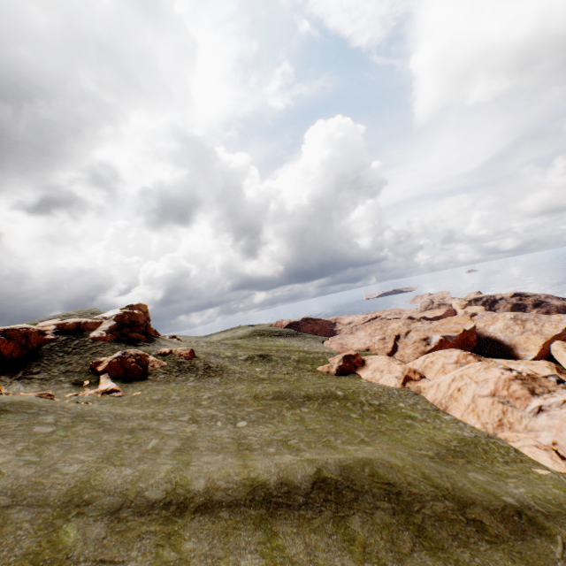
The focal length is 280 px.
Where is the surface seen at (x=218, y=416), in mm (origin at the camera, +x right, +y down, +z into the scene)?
(-5710, 11932, 25203)

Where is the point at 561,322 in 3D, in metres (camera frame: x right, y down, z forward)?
(67.75, 9.59, 68.94)

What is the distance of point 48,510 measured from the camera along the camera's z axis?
9.18 m

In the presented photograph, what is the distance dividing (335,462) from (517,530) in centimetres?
824

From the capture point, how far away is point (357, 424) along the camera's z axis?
1061 inches

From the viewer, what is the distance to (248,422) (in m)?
24.8

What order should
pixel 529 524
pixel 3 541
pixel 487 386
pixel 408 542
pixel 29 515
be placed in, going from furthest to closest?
pixel 487 386 > pixel 529 524 > pixel 408 542 > pixel 29 515 > pixel 3 541

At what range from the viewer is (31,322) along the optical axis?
41.8 m

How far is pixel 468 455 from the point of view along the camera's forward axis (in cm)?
2112

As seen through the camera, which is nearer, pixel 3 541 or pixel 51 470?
pixel 3 541

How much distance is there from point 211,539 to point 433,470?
13.3 meters

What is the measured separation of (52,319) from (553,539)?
54980 millimetres

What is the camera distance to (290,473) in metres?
13.3

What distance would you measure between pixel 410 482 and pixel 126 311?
45589 millimetres

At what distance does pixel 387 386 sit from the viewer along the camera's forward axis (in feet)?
133

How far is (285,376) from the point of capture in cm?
4338

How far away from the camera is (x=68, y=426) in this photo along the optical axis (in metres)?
16.0

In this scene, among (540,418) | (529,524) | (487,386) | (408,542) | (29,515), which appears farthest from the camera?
(487,386)

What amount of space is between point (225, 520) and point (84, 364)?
3317 cm

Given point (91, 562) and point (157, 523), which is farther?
point (157, 523)

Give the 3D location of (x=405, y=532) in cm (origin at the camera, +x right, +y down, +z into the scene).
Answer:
(495, 1010, 1145)

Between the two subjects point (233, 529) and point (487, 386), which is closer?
point (233, 529)

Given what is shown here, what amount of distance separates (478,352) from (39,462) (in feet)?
285
